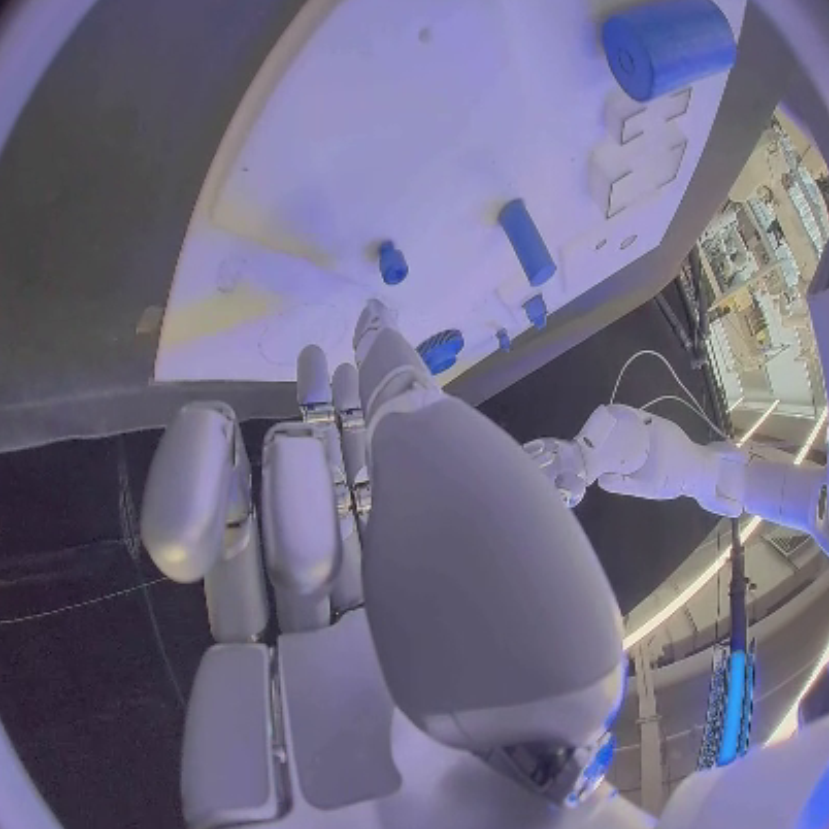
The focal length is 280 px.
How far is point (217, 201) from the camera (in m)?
0.070
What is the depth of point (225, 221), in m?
0.077
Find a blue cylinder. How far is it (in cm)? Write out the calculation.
Position in the image: (514, 217)
Endpoints: (507, 203), (546, 281)
Size in the image = √((546 - 507)² + (281 - 203)²) = 87 px
Real size ≈ 4.3 cm
Distance = focal length × real size / size in the image = 280 × 4.3 / 87 = 13.8 cm
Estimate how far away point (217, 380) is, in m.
0.177
